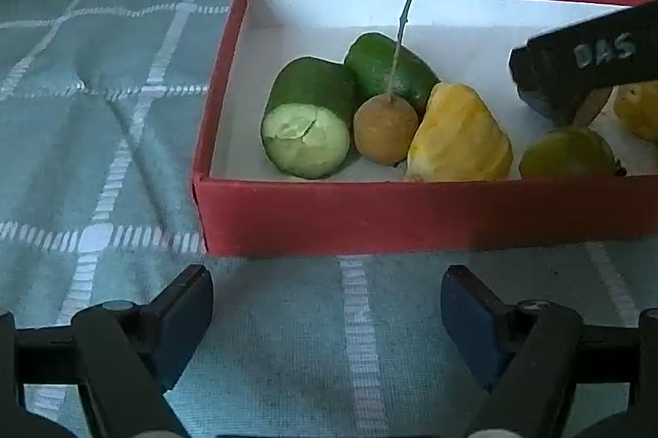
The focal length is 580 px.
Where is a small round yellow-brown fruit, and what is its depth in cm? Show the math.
Pixel: (387, 121)
Edges: (370, 160), (396, 96)
Span in the image = sqrt((396 - 370)^2 + (160 - 96)^2) = 69 px
Physical span ≈ 2.5 cm
Distance = focal length * physical span / span in the image = 580 * 2.5 / 69 = 21.0 cm
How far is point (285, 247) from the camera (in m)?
0.186
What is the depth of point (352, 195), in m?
0.172
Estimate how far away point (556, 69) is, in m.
0.168
